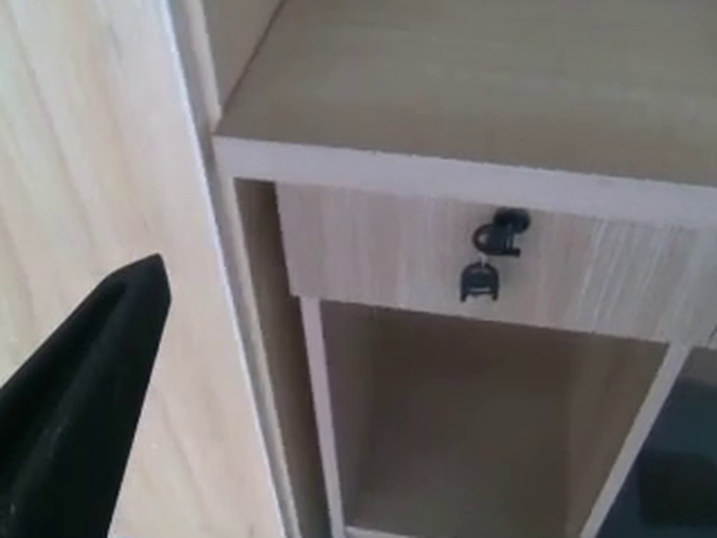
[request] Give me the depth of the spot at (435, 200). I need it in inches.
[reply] ~17.0 inches
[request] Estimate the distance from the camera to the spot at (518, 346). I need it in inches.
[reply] ~39.8 inches
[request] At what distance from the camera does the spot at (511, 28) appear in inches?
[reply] ~19.5 inches
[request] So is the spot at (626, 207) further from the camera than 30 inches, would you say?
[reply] nope
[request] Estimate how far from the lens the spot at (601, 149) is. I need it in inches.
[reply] ~16.0 inches
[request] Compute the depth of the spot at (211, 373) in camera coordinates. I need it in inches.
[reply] ~23.0 inches
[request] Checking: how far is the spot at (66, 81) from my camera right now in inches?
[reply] ~16.1 inches
